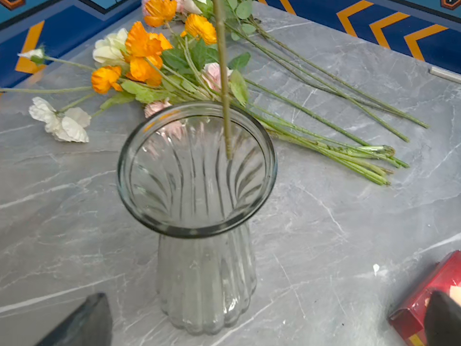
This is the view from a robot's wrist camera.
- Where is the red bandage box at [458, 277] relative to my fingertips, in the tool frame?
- You'd move 209 mm to the right, 205 mm down and 179 mm forward.
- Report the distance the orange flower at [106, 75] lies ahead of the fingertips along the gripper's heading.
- Estimated 356 mm.
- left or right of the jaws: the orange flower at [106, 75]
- Should be left.
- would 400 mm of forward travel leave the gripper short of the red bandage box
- No
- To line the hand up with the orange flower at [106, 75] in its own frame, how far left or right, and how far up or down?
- The sideways and vertical offset from the gripper's axis to the orange flower at [106, 75] is 213 mm to the left and 49 mm down.
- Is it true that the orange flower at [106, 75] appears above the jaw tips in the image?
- Yes.
